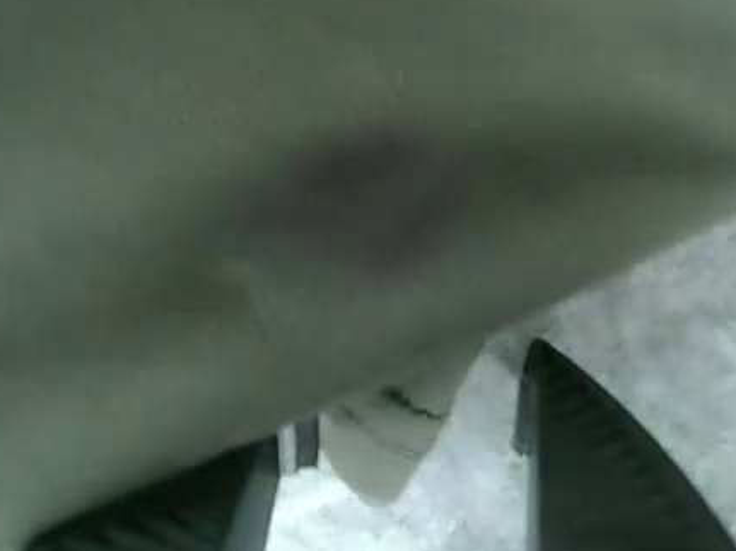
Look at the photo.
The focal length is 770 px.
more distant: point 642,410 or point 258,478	point 642,410
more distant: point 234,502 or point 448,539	point 448,539
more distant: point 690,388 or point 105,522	point 690,388
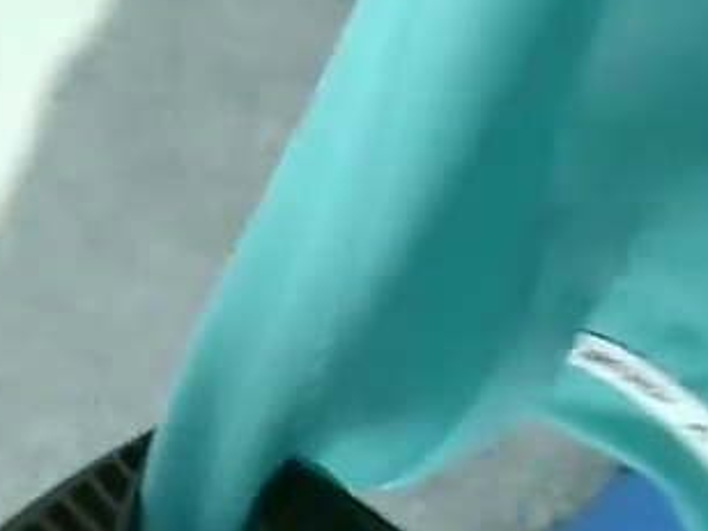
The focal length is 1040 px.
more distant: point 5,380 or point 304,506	point 5,380
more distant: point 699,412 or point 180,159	point 180,159
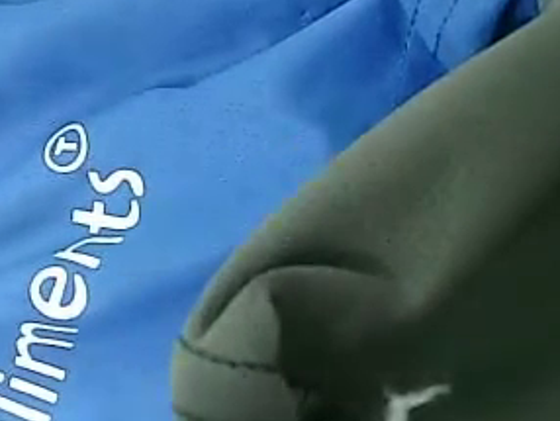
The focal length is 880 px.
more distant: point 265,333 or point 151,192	point 151,192
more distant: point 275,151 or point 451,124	point 275,151
